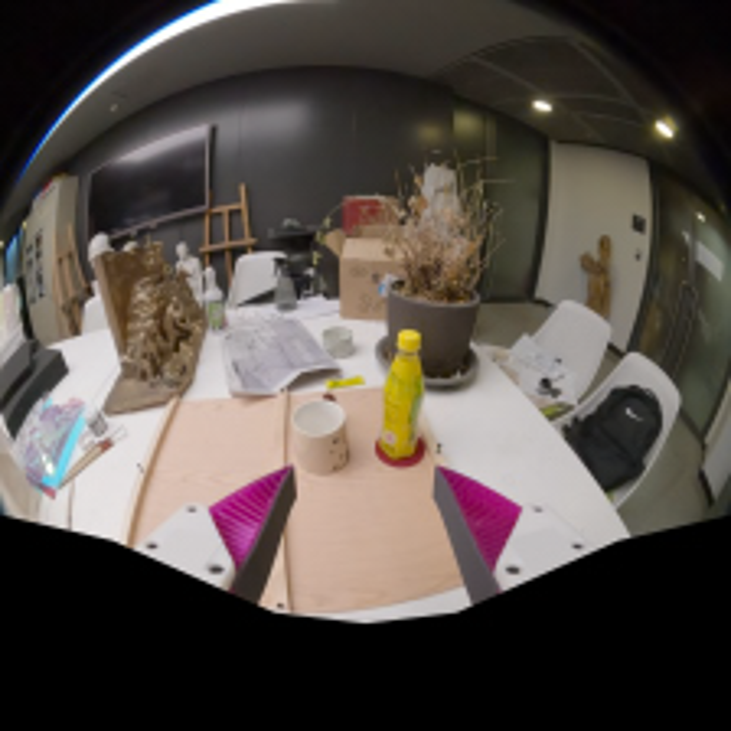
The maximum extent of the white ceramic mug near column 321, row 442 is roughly 0.12 m.
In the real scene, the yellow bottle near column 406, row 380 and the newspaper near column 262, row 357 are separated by 0.49 m, point to point.
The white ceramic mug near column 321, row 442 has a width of 0.07 m.
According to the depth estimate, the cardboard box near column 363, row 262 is 0.88 m from the camera.
